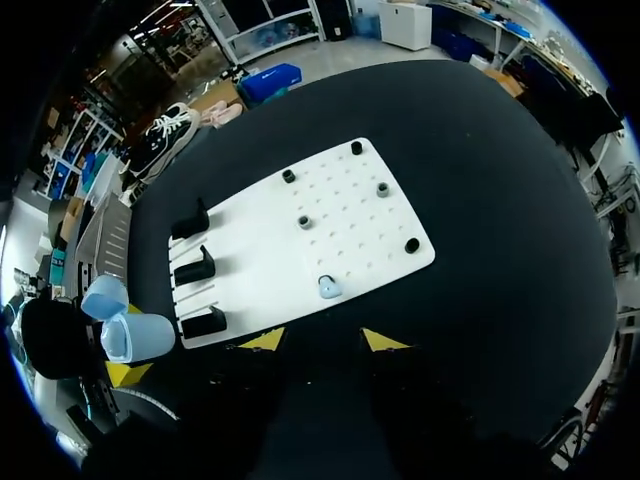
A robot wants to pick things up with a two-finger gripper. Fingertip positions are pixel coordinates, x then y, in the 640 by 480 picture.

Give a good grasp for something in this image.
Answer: [[310, 292], [351, 282]]

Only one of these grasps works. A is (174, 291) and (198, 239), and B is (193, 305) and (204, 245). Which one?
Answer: B

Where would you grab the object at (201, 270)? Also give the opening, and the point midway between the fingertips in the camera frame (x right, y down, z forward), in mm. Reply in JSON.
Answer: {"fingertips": [[198, 256], [205, 289]], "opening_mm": 42, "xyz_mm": [-139, 24, 209]}

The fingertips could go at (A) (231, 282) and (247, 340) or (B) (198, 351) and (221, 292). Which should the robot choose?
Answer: B

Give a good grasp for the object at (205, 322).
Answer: [[203, 306], [214, 344]]

